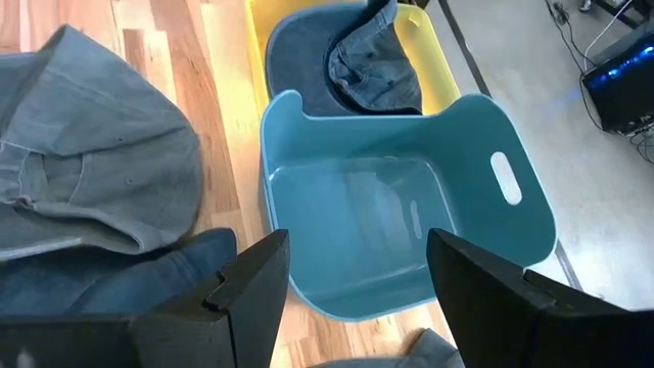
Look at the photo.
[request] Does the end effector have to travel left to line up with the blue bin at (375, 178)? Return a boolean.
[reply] false
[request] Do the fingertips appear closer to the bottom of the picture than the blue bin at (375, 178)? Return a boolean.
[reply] true
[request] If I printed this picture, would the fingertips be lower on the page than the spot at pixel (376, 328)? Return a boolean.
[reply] false
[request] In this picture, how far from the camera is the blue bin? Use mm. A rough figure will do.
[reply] 409 mm
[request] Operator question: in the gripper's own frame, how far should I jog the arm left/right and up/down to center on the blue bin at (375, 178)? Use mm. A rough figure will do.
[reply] right: 41 mm, then down: 81 mm
